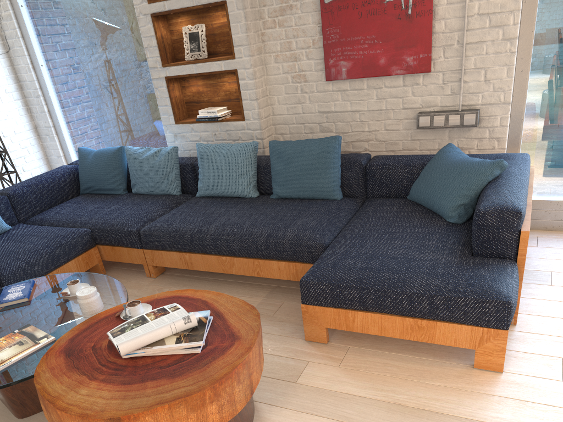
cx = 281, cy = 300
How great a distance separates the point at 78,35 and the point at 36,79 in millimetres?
721

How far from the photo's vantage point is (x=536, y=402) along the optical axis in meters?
2.04

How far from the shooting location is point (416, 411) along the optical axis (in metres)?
2.08

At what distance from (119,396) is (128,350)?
190 millimetres

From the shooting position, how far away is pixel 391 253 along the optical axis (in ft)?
8.17

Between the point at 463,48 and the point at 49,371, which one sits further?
the point at 463,48

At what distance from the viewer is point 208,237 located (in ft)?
10.4

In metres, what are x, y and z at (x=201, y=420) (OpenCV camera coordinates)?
(-0.29, 0.44, 1.74)

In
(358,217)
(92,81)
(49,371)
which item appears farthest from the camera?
(92,81)

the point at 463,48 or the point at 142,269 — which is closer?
the point at 463,48

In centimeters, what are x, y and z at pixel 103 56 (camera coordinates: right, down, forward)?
(-162, -222, 435)

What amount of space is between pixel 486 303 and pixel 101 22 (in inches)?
160

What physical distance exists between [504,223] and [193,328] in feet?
5.01

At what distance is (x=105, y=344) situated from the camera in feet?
6.68

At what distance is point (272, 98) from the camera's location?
3.78 metres

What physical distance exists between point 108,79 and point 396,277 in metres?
3.61

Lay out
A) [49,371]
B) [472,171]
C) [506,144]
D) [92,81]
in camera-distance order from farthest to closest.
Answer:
[92,81]
[506,144]
[472,171]
[49,371]

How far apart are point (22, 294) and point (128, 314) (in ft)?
2.60

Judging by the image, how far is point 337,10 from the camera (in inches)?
127

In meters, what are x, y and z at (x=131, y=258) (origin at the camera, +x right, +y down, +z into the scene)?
(-1.12, -0.31, 3.58)

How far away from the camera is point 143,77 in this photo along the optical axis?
4.29 m

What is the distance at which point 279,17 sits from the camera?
3449mm

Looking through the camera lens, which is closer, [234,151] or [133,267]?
[234,151]
